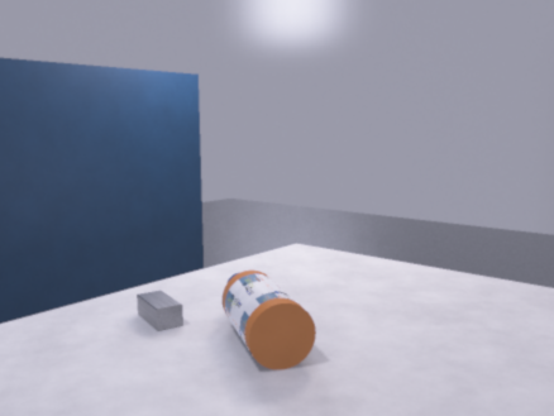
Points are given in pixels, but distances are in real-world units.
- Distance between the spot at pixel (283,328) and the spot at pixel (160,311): 15.8 centimeters
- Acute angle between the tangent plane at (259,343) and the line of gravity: 0 degrees
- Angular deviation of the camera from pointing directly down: 81 degrees
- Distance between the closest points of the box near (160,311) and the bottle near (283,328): 4.4 centimeters
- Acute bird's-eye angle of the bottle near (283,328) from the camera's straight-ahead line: 18 degrees
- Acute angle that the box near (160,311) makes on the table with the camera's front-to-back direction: 34 degrees
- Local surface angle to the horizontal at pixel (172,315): 90 degrees
